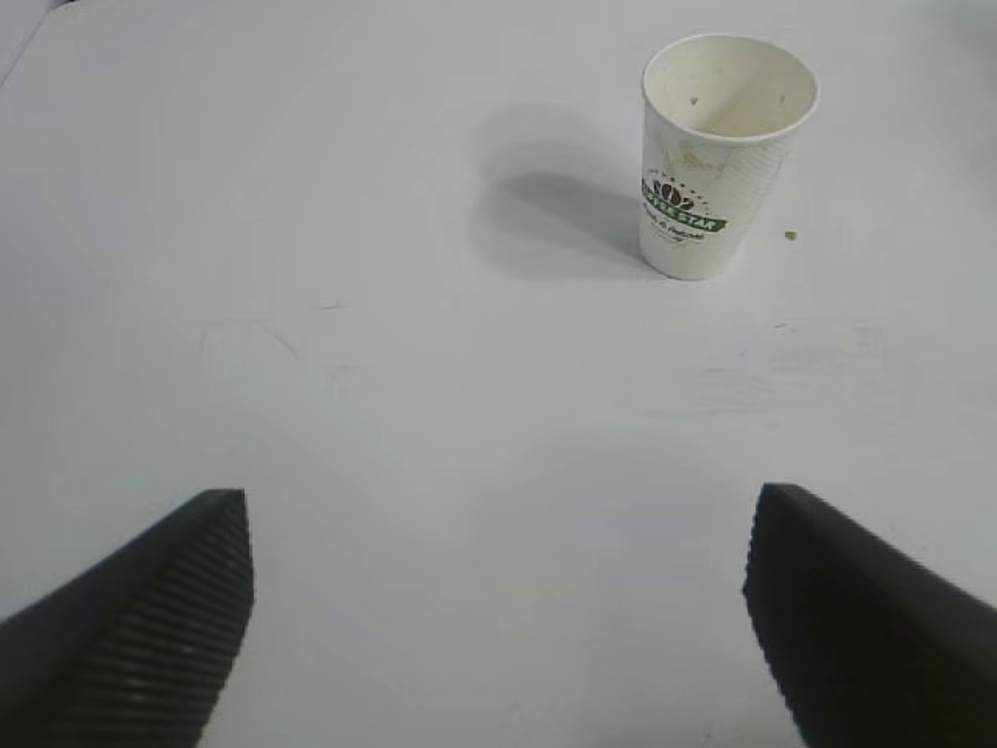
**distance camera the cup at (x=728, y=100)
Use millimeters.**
Roughly 437 millimeters.

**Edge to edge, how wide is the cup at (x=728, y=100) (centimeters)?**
Roughly 7.4 centimeters.

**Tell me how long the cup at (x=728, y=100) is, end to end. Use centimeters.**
Roughly 13.0 centimeters.

